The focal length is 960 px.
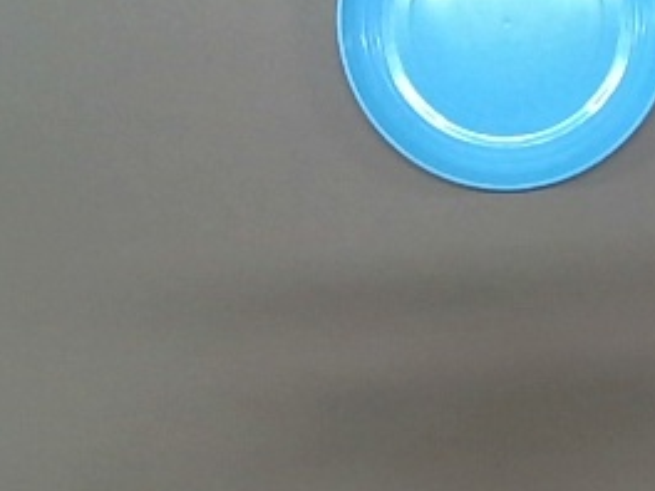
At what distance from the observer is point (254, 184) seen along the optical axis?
2.014 feet

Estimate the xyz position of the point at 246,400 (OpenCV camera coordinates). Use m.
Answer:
(-0.049, 0.099, 0.643)

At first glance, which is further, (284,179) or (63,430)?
(63,430)

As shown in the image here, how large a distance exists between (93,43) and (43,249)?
0.135 meters

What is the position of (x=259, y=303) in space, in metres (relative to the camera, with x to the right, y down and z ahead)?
(-0.041, 0.036, 0.629)

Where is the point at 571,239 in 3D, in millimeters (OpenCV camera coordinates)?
(152, -4, 583)

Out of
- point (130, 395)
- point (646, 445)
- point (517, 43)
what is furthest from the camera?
point (130, 395)

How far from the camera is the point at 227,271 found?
628 mm

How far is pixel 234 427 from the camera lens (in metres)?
0.648

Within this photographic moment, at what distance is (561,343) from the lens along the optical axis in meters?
0.597

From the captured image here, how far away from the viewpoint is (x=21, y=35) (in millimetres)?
622

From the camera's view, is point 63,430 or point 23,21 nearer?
point 23,21

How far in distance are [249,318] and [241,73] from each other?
155mm

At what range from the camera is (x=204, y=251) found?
2.062 feet

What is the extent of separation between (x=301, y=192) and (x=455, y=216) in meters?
0.097

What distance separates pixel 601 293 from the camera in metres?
0.586

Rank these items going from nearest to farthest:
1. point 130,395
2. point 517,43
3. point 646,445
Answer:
point 517,43 < point 646,445 < point 130,395

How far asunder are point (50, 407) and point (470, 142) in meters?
0.325

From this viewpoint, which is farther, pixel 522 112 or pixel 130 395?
pixel 130 395

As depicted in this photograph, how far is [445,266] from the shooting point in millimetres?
601

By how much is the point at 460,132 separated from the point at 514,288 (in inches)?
4.11

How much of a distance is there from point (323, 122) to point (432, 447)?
0.720 ft

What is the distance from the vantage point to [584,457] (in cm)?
60.8
